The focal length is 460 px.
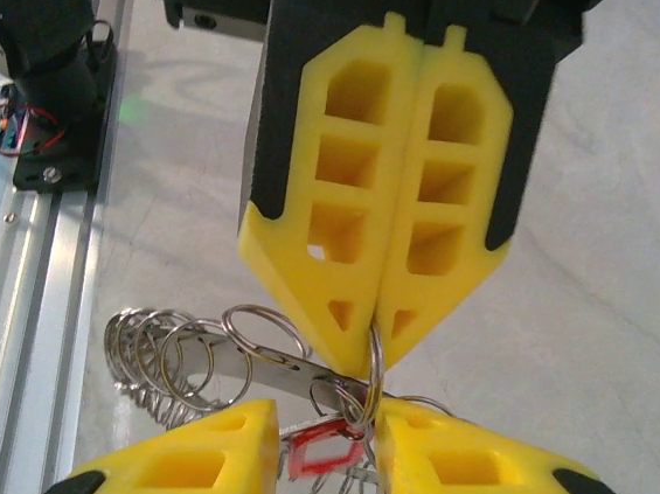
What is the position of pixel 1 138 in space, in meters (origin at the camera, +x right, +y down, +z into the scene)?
(-0.303, -0.100, 0.414)

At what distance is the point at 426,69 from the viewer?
8.1 cm

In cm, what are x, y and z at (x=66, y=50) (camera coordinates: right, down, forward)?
(-21.7, -16.1, 37.0)

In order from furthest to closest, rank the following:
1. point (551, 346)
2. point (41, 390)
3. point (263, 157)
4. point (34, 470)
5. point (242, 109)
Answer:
1. point (242, 109)
2. point (551, 346)
3. point (41, 390)
4. point (34, 470)
5. point (263, 157)

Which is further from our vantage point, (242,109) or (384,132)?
(242,109)

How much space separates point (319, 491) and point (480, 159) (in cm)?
27.1

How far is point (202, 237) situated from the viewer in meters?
0.383

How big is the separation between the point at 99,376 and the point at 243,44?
0.380 meters

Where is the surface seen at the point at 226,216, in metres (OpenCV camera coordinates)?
(-0.090, -0.026, 0.395)

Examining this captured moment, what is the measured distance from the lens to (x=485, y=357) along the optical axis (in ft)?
1.132

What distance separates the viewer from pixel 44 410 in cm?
30.5

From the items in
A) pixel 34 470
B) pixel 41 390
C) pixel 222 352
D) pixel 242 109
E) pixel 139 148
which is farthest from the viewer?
pixel 242 109

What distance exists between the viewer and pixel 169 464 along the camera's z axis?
0.070 metres

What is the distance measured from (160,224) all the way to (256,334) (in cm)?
13.0

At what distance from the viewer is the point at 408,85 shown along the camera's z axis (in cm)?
8.2

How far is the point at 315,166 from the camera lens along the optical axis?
0.265 feet

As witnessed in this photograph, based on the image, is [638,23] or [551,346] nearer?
[551,346]

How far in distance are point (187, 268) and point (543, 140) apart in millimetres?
366

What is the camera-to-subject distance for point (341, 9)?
7.7 centimetres

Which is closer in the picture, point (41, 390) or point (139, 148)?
point (41, 390)

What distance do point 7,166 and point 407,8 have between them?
446 millimetres

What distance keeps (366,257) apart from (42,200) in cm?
40.1

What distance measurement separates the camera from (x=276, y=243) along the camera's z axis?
82mm
